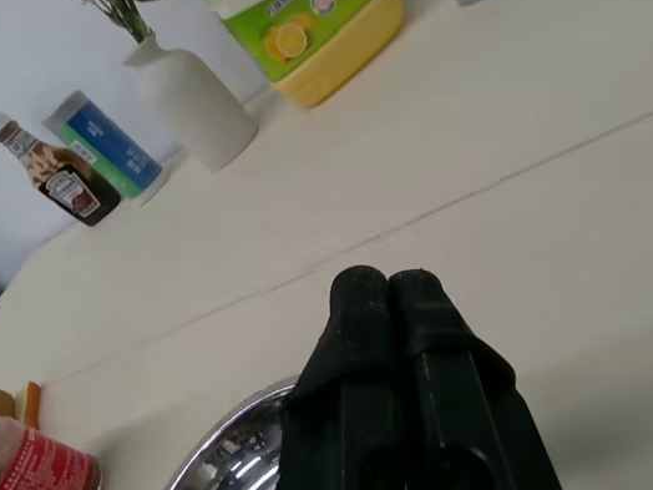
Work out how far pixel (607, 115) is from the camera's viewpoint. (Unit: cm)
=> 22.7
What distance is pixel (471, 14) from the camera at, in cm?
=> 39.6
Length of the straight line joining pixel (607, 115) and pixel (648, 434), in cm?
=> 15.5
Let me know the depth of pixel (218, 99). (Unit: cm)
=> 50.9
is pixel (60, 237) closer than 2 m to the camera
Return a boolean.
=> true
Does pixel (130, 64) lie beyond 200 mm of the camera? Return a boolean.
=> true
